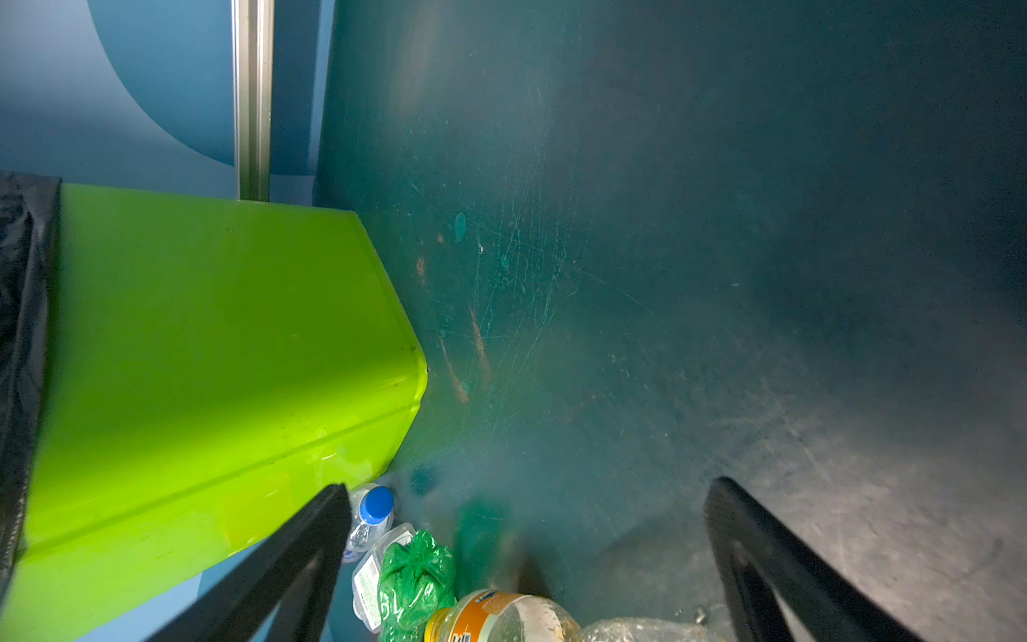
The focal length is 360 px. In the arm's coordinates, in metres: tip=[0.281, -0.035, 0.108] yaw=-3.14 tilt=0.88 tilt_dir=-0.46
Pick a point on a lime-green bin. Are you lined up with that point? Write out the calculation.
Lime-green bin: at (237, 373)
Going straight down, the gripper lands at: (670, 396)
Error right in the image ≈ -0.227 m
Error up in the image ≈ -0.015 m, ignoring height (the point only appears above the landing spot because of the viewpoint)
Image right, in the arm's axes = (cos(yaw), sin(yaw)) = (cos(-3.14), sin(-3.14)) = (-1.000, -0.002)
Image up, in the arm's axes = (-sin(yaw), cos(yaw)) = (0.002, -1.000)
Move = error right * image right + error up * image up = -0.227 * (-1.000, -0.002) + (-0.015) * (0.002, -1.000) = (0.227, 0.015) m
Target = tip + move = (0.281, -0.035) + (0.227, 0.015) = (0.508, -0.020) m
Distance to move = sqrt(0.227^2 + 0.015^2) = 0.227 m
Lined up (within 0.02 m)? 0.227 >= 0.02, so no
